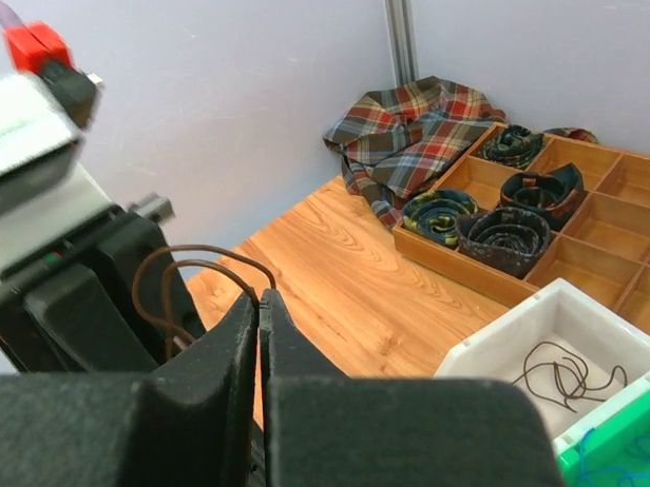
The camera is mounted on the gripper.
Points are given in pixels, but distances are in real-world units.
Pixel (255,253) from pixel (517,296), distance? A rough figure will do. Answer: 0.39 m.
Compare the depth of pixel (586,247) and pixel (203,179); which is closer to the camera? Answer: Pixel (586,247).
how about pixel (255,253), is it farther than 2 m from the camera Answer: No.
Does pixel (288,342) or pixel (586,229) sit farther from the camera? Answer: Pixel (586,229).
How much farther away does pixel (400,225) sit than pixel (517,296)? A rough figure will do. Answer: 0.08 m.
